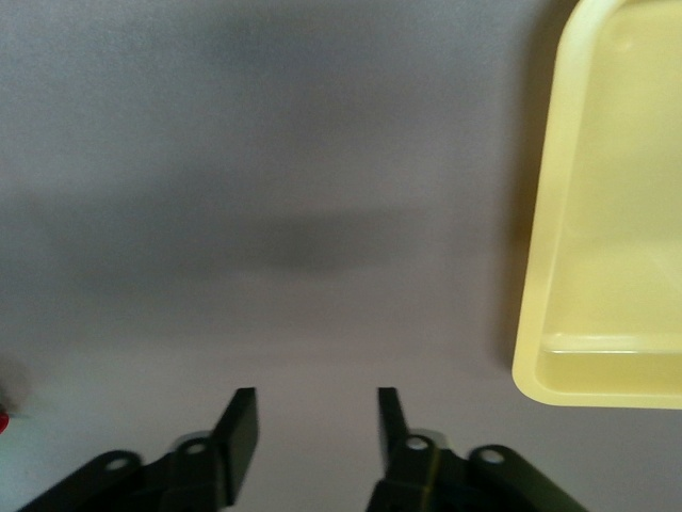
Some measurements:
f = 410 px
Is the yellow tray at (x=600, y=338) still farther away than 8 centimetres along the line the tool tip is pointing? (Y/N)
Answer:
Y
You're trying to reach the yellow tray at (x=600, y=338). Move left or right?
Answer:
right
